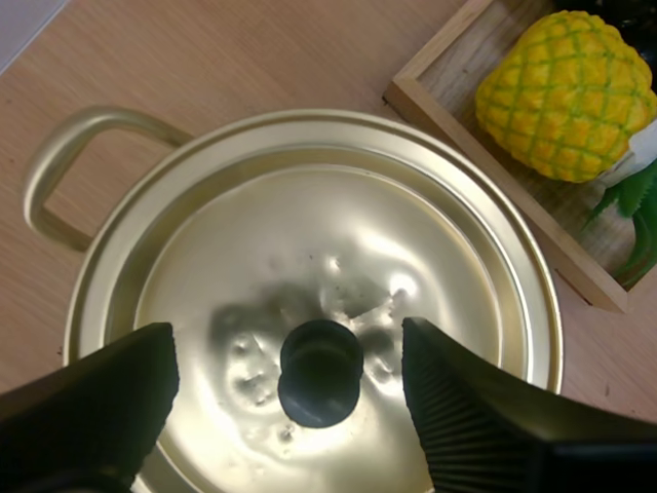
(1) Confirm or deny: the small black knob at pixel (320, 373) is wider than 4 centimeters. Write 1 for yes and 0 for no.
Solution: 0
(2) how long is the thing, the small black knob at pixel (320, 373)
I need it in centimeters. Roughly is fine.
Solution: 3 centimeters.
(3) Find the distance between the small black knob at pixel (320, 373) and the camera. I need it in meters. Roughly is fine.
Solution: 0.11 meters.
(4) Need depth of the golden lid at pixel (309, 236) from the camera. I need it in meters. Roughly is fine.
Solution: 0.14 meters.
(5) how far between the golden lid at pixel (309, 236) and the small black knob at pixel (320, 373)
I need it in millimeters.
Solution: 48 millimeters.
